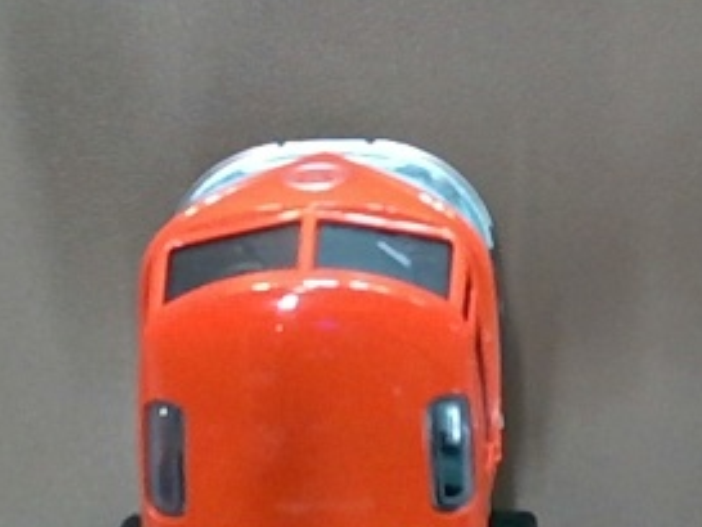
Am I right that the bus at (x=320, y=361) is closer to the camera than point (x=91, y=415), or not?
Yes.
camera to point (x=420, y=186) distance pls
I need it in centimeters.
Approximately 13.8 centimeters.
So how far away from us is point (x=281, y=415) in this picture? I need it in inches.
Approximately 4.7 inches.
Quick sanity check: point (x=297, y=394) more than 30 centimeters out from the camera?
No.
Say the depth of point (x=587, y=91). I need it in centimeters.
Approximately 16.1 centimeters.
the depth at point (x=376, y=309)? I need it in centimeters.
Approximately 11.9 centimeters.
